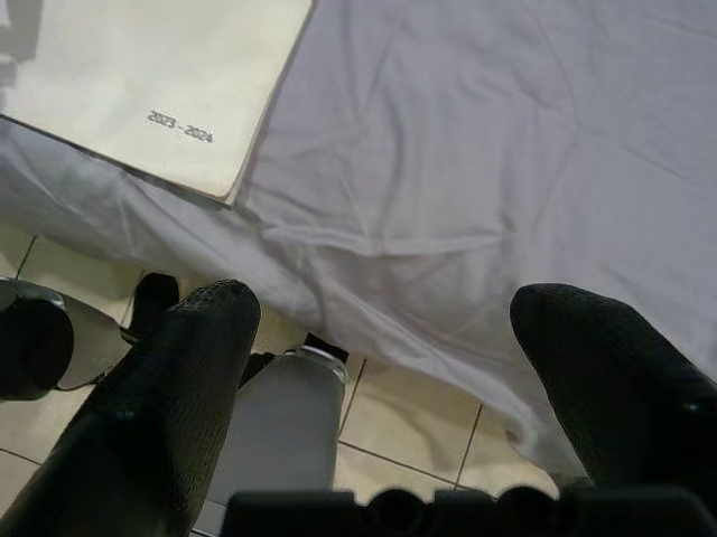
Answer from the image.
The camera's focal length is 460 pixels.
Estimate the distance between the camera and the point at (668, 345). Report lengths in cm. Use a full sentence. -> The range from the camera to the point at (668, 345) is 6.9 cm.
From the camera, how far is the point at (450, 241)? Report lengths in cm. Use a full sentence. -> The point at (450, 241) sits 25.8 cm from the camera.
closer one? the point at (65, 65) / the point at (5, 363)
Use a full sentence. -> For the point at (65, 65) versus the point at (5, 363), closer to the camera is the point at (65, 65).
